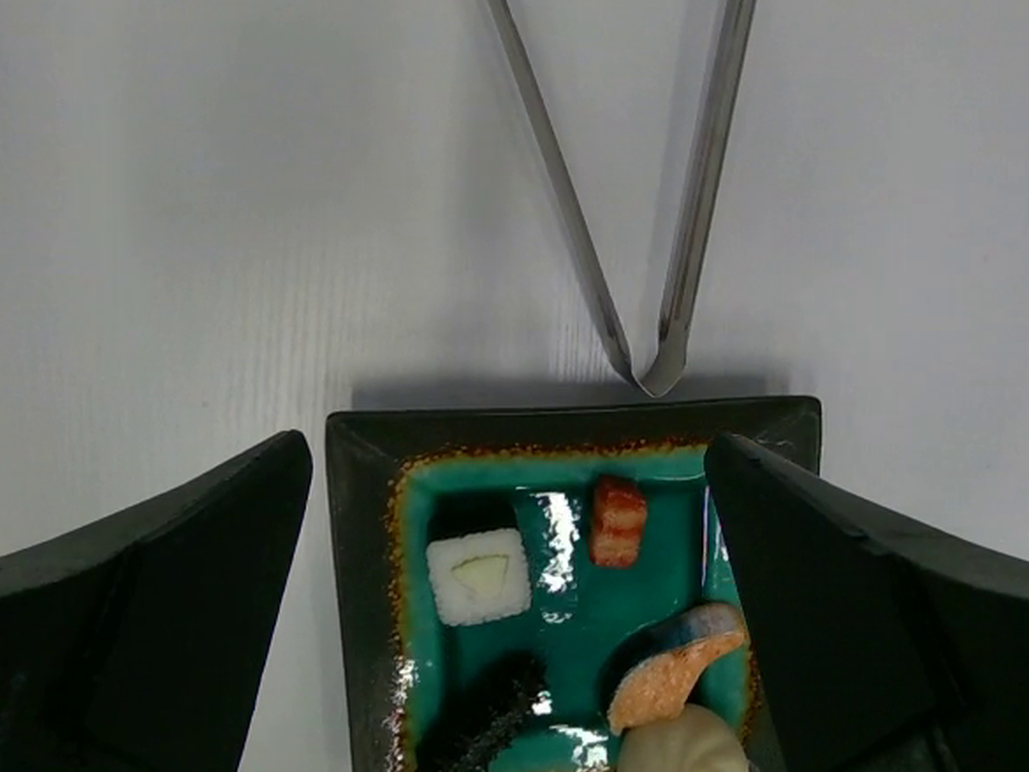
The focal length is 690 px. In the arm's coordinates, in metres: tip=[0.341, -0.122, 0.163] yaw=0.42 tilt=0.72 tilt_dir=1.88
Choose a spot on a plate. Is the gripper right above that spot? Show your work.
Plate: at (407, 468)
Spot straight below the gripper: (482, 358)
Gap right in the image: about -0.032 m
Gap up in the image: about -0.044 m
Image right, in the arm's axes = (cos(yaw), sin(yaw)) = (cos(0.42), sin(0.42)) = (0.913, 0.408)
Image up, in the arm's axes = (-sin(yaw), cos(yaw)) = (-0.408, 0.913)
Move = gap right * image right + gap up * image up = -0.032 * (0.913, 0.408) + (-0.044) * (-0.408, 0.913) = (-0.011, -0.053) m
Goal = tip + move = (0.341, -0.122) + (-0.011, -0.053) = (0.330, -0.175) m
Length of the move = sqrt((-0.011)^2 + (-0.053)^2) = 0.054 m
Lined up (within 0.02 m)? 0.054 >= 0.02, so no
